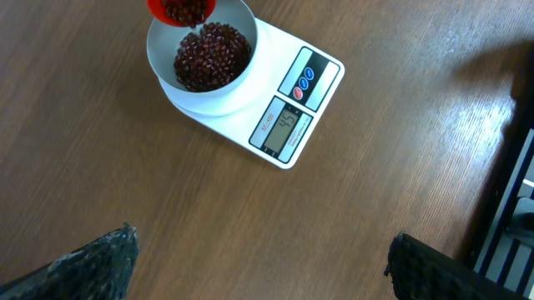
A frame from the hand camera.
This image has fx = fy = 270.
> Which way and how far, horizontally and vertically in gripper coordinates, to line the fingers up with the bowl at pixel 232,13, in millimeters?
left: 40 millimeters; up: 77 millimeters
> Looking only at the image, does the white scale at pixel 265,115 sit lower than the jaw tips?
no
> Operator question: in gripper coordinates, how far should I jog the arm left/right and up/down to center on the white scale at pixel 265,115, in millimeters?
left: 2 millimeters; down: 36 millimeters
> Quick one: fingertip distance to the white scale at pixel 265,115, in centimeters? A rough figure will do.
25 centimeters
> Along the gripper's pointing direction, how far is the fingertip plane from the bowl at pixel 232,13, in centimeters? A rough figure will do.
28 centimeters
